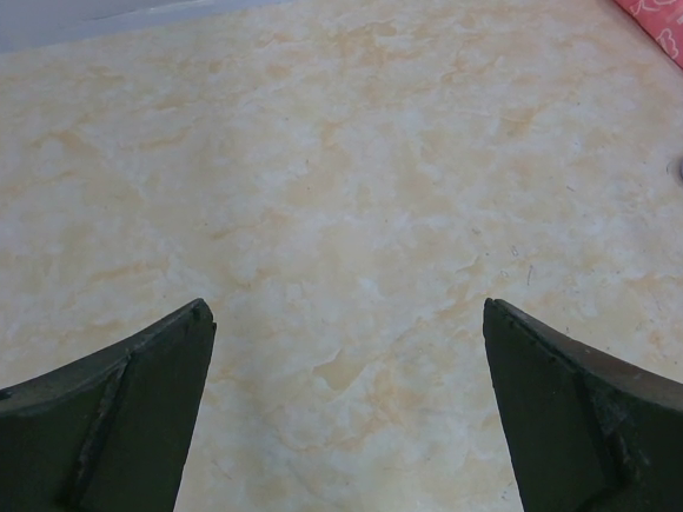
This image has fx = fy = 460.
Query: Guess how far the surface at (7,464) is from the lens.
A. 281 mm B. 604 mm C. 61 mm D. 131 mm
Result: C
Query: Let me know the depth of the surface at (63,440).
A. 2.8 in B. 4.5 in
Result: A
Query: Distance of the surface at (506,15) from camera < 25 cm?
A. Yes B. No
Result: B
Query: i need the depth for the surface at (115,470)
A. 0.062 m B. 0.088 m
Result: B
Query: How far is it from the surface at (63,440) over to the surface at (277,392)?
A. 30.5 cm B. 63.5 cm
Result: A
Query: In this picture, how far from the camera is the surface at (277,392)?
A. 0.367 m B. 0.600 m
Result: A
